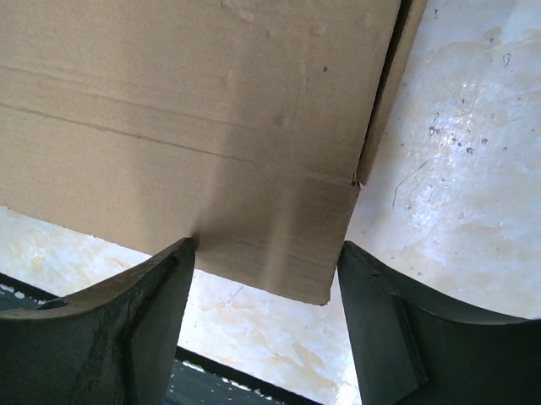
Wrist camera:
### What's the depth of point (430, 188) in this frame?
18 cm.

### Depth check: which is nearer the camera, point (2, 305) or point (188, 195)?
Point (188, 195).

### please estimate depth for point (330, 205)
13 cm.

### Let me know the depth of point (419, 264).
19 cm.

